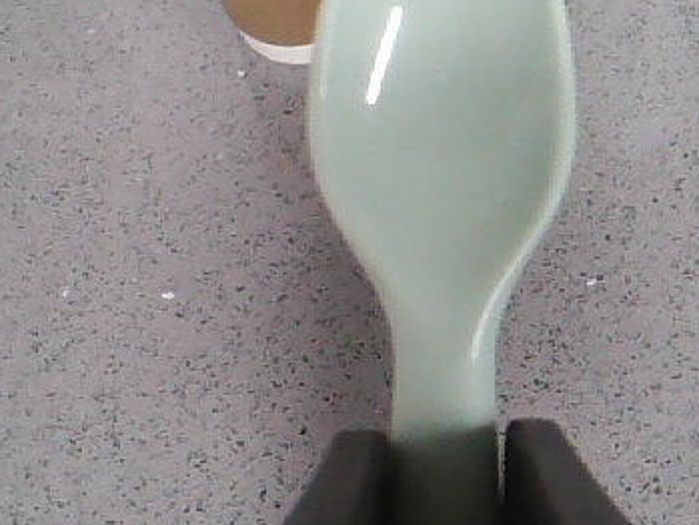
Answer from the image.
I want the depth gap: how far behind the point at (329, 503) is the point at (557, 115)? The point at (557, 115) is 5.4 centimeters farther back.
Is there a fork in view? No, there's no fork.
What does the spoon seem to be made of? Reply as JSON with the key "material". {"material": "plastic"}
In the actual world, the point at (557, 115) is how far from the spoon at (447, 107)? Approximately 1.7 centimeters.
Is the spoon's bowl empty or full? The spoon's bowl is empty.
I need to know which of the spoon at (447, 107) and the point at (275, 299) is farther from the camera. The point at (275, 299) is the more distant one.
